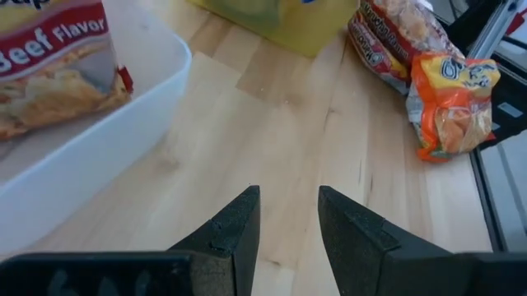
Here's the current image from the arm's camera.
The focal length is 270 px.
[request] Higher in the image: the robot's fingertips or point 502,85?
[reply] point 502,85
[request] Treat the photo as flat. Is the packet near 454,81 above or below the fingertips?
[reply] above
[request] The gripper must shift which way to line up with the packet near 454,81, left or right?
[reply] right
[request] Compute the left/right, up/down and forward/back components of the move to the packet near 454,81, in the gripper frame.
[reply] right by 16.6 centimeters, up by 3.2 centimeters, forward by 15.9 centimeters
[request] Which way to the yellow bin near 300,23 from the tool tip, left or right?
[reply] right
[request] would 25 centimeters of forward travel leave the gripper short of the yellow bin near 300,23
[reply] nope
